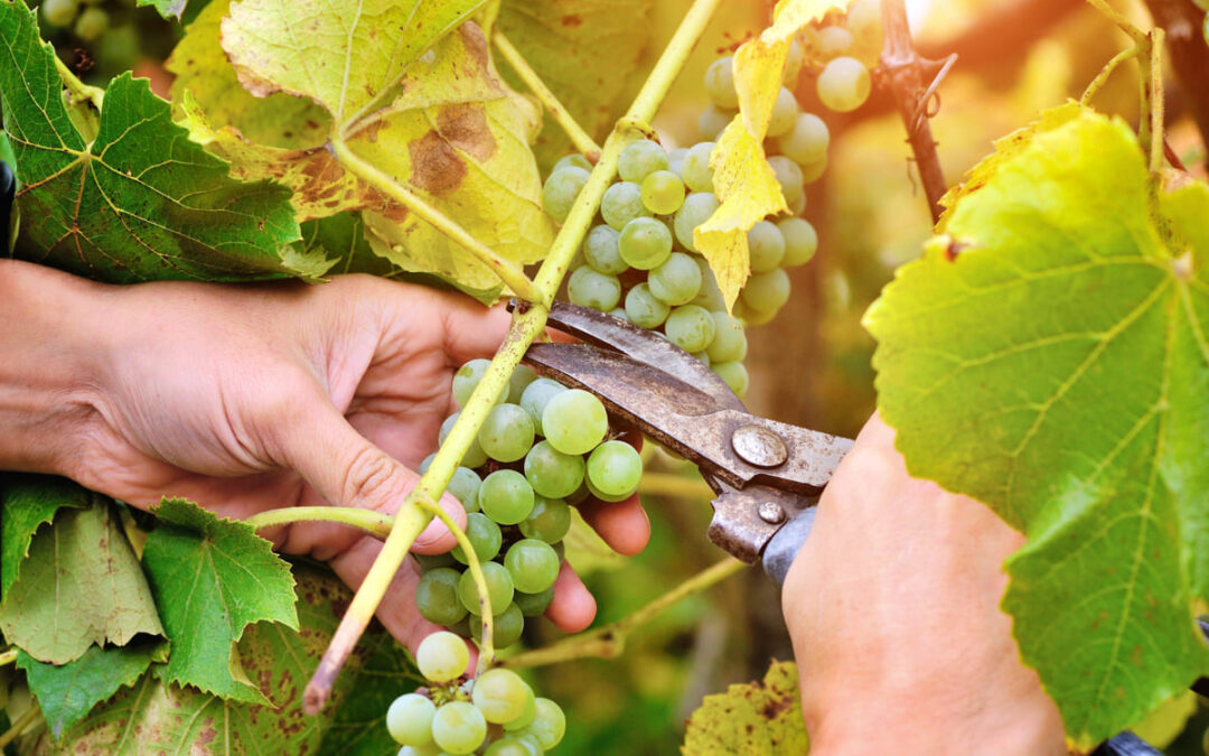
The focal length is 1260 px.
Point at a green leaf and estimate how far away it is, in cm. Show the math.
Position in the image: (213, 595)
Endpoints: (196, 505), (237, 699)
Apparent size = sqrt((237 - 196)^2 + (699 - 505)^2) = 198 px
Actual size: about 5.8 cm
Distance from the camera = focal length * actual size / apparent size = 1260 * 5.8 / 198 = 36.9 cm
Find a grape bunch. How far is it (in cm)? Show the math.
Position in the image: (523, 500)
Endpoints: (462, 635), (569, 391)
Apparent size = sqrt((569 - 462)^2 + (635 - 391)^2) = 266 px
Actual size: about 7.7 cm
Distance from the camera = focal length * actual size / apparent size = 1260 * 7.7 / 266 = 36.5 cm
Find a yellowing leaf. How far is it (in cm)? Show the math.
Position in the image: (737, 206)
Endpoints: (727, 307), (741, 119)
Apparent size = sqrt((741 - 727)^2 + (307 - 119)^2) = 189 px
Actual size: about 5.3 cm
Distance from the camera = focal length * actual size / apparent size = 1260 * 5.3 / 189 = 35.3 cm
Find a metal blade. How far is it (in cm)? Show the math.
Position in the image: (696, 421)
Endpoints: (530, 348), (830, 477)
Apparent size = sqrt((830 - 530)^2 + (477 - 348)^2) = 327 px
Actual size: about 9.6 cm
Distance from the camera = focal length * actual size / apparent size = 1260 * 9.6 / 327 = 37.0 cm
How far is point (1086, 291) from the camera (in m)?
0.276
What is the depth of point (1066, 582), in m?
0.282
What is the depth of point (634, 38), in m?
0.467
